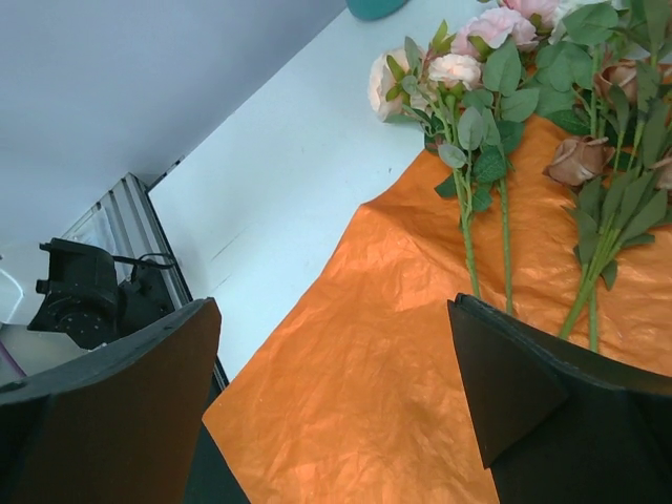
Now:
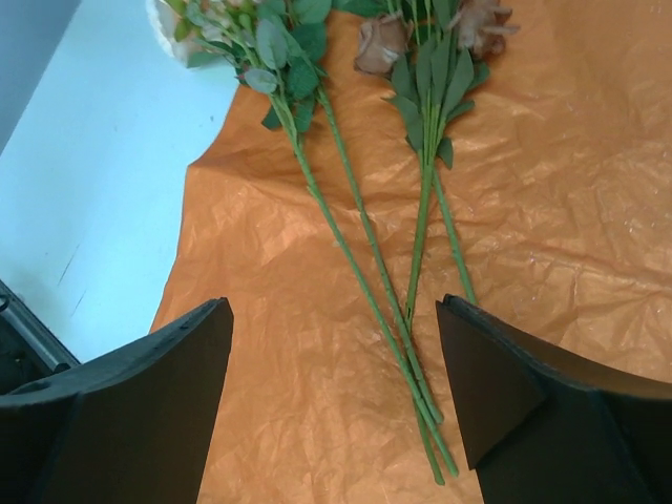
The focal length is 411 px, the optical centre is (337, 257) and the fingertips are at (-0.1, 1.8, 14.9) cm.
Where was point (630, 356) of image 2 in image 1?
out of view
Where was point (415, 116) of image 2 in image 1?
[592, 232]
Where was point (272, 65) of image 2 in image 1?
[466, 146]
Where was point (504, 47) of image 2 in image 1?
out of view
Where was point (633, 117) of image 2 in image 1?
out of view
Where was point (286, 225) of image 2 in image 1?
[430, 284]
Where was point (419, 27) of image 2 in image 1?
[620, 157]
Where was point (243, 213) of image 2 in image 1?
[394, 260]
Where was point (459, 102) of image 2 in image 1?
[640, 234]
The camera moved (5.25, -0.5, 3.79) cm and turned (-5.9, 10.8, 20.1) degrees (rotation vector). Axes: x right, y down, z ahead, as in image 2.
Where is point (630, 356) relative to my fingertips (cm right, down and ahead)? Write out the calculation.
Same point in image 1: out of view, so can't triangulate
Estimated depth ≈ 23.5 cm
Right of the camera ≈ 17.0 cm
Down from the camera ≈ 5.7 cm
Offset = (right, down, depth) - fingertips = (17.0, 5.7, 23.5) - (-0.1, 1.8, 14.9) = (17.1, 3.9, 8.6) cm
Would the fingertips close on that exact spot? no
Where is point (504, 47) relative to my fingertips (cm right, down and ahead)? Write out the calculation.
Same point in image 1: out of view, so can't triangulate
Estimated depth ≈ 28.6 cm
Right of the camera ≈ 11.8 cm
Down from the camera ≈ -14.8 cm
Offset = (right, down, depth) - fingertips = (11.8, -14.8, 28.6) - (-0.1, 1.8, 14.9) = (11.9, -16.6, 13.7) cm
Would the fingertips close on that exact spot? no
